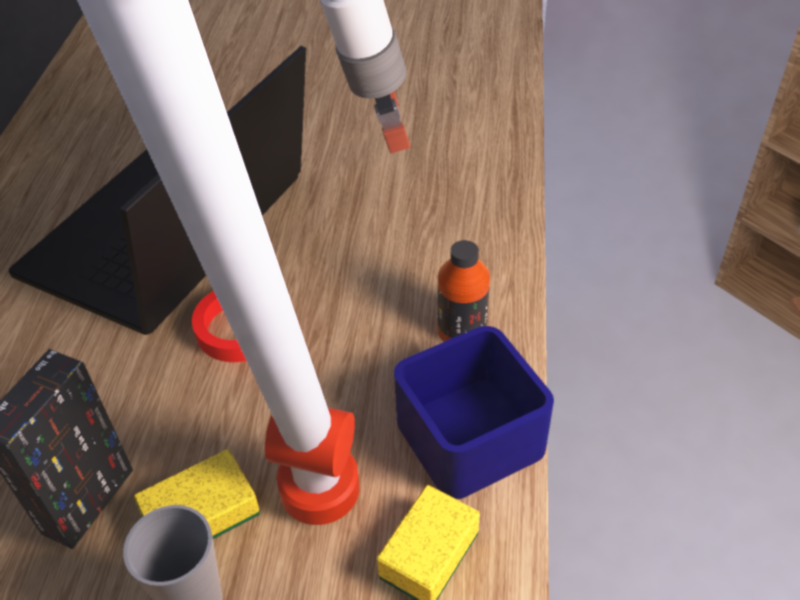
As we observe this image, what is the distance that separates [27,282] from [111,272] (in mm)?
106

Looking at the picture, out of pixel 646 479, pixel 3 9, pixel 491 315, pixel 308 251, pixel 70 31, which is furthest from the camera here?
pixel 646 479

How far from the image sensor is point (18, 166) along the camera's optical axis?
1.27 metres

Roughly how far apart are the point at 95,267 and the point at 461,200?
1.575 ft

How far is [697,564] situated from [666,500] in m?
0.15

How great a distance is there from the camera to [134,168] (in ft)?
4.07

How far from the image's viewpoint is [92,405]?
81.5cm

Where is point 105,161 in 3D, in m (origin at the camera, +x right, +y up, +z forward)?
(-0.424, 0.199, 1.272)

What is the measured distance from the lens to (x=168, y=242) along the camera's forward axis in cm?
97.8

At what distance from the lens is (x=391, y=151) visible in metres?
0.88

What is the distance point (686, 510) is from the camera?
6.194 ft

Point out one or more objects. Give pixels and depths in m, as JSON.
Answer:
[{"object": "laptop", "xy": [152, 223], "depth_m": 0.929}, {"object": "box", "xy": [60, 448], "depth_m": 0.790}]

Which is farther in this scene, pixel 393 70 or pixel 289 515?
pixel 289 515

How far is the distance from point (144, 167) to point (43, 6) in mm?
404

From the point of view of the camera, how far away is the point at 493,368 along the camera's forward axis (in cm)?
95.5

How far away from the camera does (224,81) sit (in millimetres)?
1404

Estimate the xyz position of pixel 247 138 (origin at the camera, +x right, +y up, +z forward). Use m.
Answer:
(-0.179, 0.190, 1.038)

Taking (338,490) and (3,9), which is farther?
(3,9)
